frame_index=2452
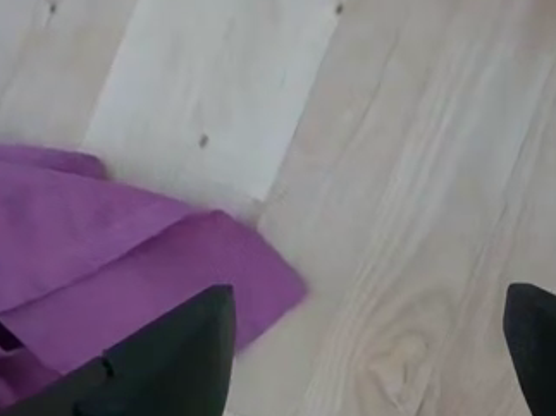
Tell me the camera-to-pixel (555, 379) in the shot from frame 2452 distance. 8.3 cm
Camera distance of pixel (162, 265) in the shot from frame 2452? 23.9 cm
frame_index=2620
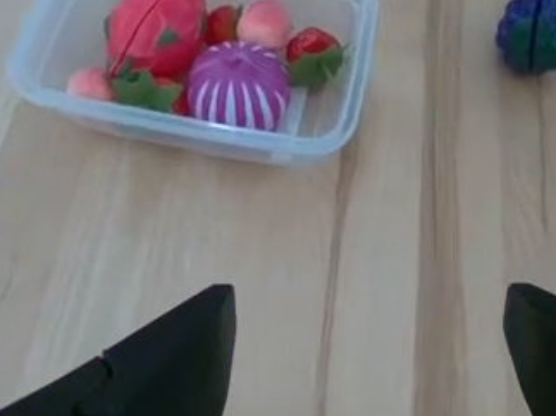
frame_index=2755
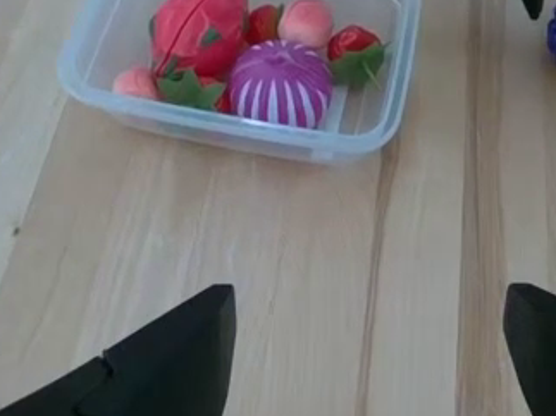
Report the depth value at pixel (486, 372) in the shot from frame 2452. 22.3 cm
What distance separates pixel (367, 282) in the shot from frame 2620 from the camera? 28.8 cm
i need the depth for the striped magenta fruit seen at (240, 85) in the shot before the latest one 28.6 cm
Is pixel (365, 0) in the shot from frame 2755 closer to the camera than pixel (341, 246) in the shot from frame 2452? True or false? false
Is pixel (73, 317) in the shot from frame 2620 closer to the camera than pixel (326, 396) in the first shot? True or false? false
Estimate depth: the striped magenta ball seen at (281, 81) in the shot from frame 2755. 28.6 cm
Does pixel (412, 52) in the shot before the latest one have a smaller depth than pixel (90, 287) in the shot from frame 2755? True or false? false
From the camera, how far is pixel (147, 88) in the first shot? 26.4 cm
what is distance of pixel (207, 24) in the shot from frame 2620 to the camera 32.4 cm
